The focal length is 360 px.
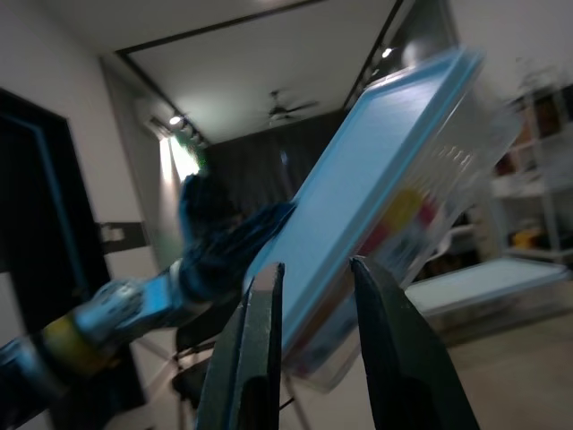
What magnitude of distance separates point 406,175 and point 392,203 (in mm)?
19

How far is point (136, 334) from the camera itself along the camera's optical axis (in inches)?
14.18

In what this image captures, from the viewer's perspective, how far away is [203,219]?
1.220ft

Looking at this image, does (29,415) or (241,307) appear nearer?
(241,307)

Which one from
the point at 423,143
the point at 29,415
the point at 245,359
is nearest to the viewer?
the point at 245,359

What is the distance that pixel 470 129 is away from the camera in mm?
229

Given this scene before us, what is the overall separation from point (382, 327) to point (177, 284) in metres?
0.299

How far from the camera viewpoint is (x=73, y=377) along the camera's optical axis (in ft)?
1.152

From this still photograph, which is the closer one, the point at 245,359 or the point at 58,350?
the point at 245,359

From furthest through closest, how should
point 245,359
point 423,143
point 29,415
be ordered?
point 29,415, point 423,143, point 245,359

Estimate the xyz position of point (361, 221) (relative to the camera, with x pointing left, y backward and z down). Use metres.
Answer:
(-0.045, -0.218, 0.006)

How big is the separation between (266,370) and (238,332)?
0.012m

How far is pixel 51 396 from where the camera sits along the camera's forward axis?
341 mm

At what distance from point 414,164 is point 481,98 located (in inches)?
2.41

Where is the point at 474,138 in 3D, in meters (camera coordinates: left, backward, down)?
(-0.121, -0.233, -0.047)

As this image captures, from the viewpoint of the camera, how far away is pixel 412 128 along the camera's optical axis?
22.3 centimetres

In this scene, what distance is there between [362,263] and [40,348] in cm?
36.7

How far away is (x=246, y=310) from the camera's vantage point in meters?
0.083

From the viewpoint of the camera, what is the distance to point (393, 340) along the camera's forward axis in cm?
7.6

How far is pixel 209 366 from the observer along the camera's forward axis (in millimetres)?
74

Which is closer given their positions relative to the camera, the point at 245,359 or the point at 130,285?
the point at 245,359

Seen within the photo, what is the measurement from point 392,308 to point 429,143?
0.165 m

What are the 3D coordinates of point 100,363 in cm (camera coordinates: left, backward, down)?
(18.5, -36.4, 15.2)
